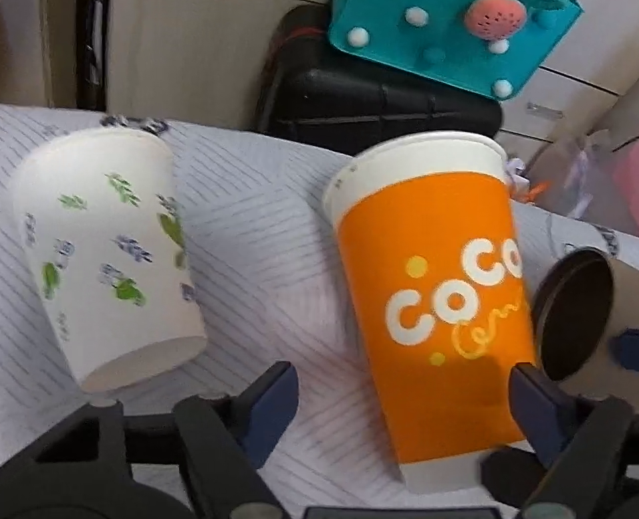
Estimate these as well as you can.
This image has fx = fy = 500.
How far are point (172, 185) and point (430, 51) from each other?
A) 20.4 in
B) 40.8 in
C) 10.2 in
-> A) 20.4 in
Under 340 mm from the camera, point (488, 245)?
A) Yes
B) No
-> A) Yes
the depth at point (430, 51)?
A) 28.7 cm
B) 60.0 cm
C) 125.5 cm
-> B) 60.0 cm
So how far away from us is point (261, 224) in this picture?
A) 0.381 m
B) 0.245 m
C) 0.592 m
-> B) 0.245 m
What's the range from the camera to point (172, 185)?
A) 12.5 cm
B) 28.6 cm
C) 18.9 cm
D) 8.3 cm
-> C) 18.9 cm
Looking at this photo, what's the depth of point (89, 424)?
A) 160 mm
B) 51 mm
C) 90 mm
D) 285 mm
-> C) 90 mm
